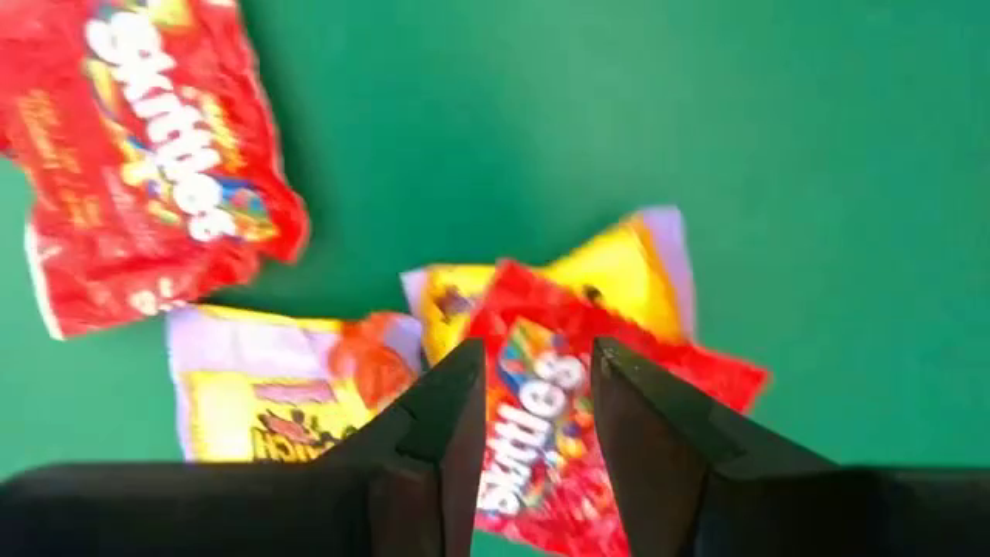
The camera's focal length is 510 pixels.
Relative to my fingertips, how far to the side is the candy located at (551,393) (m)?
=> right by 0.003 m
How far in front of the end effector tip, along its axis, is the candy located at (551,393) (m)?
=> about 0.009 m
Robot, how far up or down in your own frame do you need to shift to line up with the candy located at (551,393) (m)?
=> down by 0.014 m
